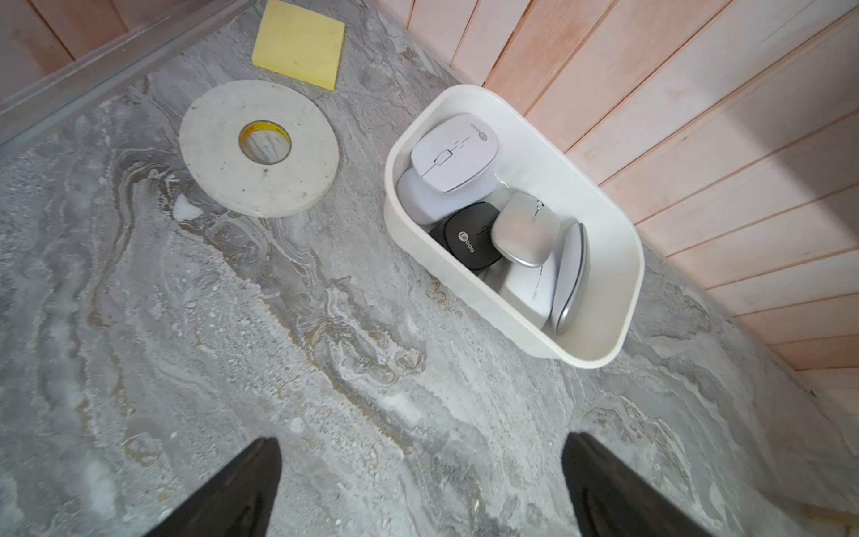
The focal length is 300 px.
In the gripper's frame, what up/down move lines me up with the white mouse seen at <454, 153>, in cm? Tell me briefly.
The gripper should go 5.6 cm up.
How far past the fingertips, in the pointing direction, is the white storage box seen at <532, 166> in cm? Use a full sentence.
The fingertips would draw even with the white storage box after a forward move of 26.3 cm.
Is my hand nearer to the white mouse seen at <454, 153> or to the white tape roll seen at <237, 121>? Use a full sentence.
Weighing the white mouse seen at <454, 153> against the white tape roll, the one closer to the hand is the white mouse.
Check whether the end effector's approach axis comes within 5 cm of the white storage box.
Nope.
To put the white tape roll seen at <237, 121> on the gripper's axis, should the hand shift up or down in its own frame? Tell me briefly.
It's up in the gripper's frame.
